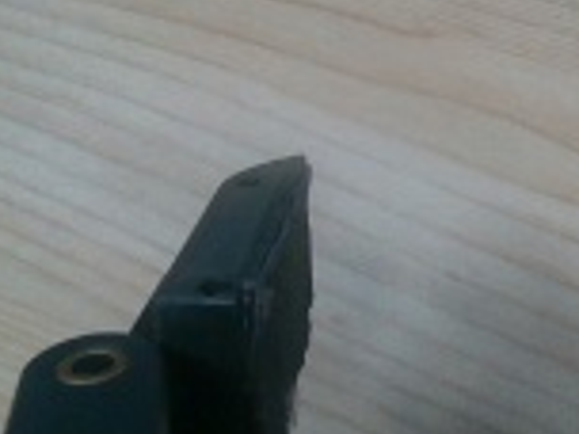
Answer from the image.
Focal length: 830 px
The segment joining the surface at (93, 314) and the surface at (439, 321) has a length of 59mm.
The depth of the surface at (535, 161) is 154mm.
The surface at (24, 161) sits 167mm from the camera.
The range from the camera to the surface at (253, 112) is 168mm.
